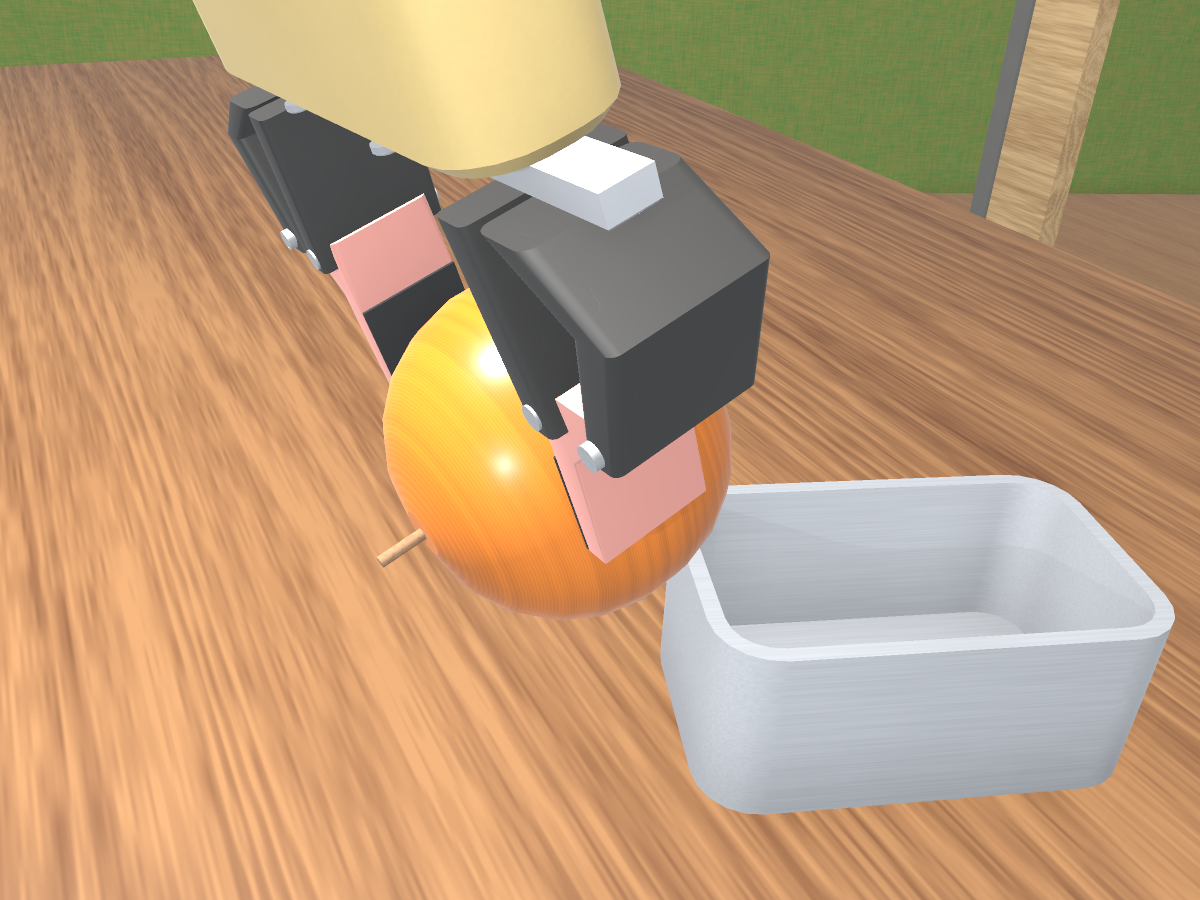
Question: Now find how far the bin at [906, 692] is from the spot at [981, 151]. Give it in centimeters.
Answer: 323.1 cm

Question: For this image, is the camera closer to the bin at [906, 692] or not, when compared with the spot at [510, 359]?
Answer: no

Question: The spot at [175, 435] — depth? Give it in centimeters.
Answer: 52.3 cm

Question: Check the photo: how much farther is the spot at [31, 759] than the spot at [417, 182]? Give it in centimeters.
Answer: 12.1 cm

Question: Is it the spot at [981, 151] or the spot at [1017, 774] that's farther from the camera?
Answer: the spot at [981, 151]

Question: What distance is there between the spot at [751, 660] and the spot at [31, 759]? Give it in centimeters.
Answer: 23.3 cm

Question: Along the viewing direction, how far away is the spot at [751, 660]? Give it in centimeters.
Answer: 30.7 cm

